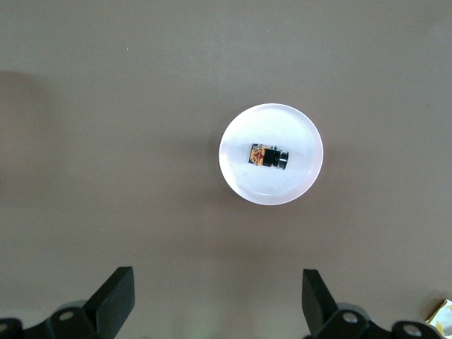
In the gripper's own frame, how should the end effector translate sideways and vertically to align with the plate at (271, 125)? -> The gripper should go 7 cm right and 10 cm up.
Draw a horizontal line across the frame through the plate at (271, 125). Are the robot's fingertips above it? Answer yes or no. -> No.
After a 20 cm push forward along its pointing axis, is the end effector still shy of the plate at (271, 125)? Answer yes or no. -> yes
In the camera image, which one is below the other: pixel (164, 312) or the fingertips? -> Pixel (164, 312) appears below the fingertips in the camera image.
